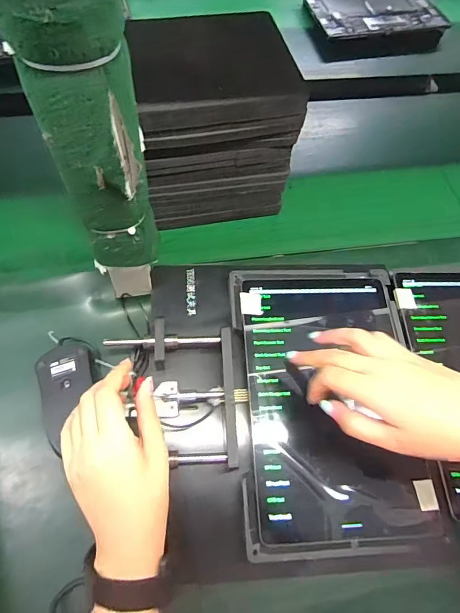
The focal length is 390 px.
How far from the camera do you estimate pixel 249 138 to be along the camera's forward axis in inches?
16.28

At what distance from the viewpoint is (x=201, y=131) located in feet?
1.26

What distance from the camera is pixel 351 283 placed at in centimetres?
46.4

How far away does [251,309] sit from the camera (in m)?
0.43

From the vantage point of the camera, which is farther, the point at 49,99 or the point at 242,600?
the point at 242,600

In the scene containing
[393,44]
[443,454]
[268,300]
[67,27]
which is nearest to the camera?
[67,27]

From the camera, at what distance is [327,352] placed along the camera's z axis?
338mm

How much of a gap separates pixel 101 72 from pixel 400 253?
46.1 cm

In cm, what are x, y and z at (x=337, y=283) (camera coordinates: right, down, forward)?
(12.5, -2.9, 46.2)

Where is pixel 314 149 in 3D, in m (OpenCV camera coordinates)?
(0.133, -0.251, 0.609)

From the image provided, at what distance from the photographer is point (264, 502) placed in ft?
1.22

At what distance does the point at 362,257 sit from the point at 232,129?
26.5 cm

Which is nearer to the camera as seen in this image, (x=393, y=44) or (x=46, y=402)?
(x=46, y=402)

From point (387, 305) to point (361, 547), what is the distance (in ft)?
0.79

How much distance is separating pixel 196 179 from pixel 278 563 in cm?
38.9

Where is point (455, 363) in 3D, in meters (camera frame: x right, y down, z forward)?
(0.246, 0.061, 0.445)

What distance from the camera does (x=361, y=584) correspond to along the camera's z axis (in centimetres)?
37.2

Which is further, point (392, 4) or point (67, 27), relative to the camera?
point (392, 4)

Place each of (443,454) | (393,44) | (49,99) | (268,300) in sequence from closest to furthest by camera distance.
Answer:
(49,99), (443,454), (268,300), (393,44)

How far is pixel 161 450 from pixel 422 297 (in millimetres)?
341

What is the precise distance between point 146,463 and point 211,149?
310 millimetres

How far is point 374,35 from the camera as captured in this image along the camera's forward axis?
2.312ft

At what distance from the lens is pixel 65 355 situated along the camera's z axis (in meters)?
0.40
